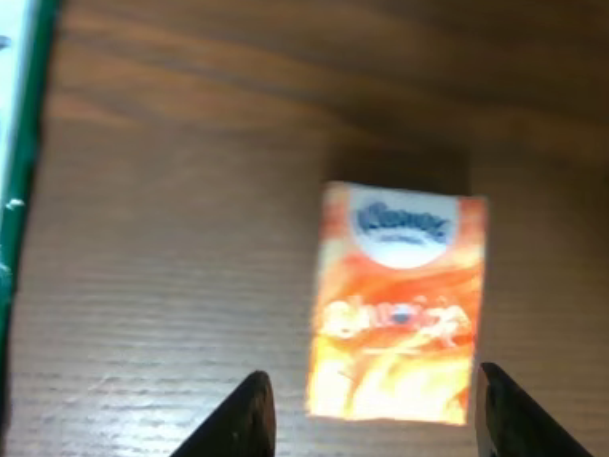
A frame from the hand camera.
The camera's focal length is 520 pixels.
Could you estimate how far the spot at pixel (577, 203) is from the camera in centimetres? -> 19.0 cm.
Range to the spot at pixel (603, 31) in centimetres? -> 19.0 cm.
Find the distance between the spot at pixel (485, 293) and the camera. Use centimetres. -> 19.0 cm.
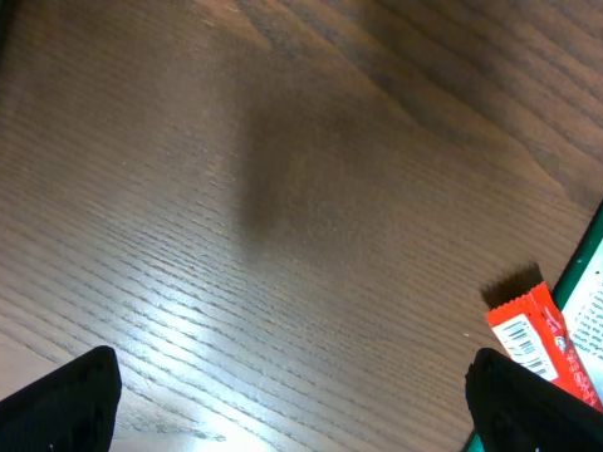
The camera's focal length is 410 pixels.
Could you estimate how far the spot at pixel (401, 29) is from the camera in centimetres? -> 19.2 cm.
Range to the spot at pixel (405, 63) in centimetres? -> 19.4 cm.
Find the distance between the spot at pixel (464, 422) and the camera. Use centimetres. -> 21.0 cm.
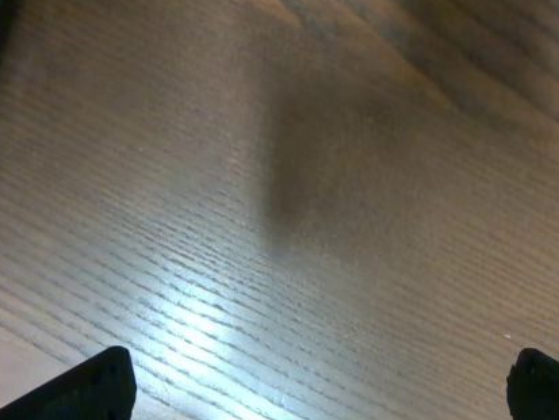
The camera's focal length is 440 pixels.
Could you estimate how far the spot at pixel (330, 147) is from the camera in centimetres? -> 19.4 cm.
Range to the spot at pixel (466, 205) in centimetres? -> 19.2 cm.
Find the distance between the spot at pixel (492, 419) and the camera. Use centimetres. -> 19.8 cm.
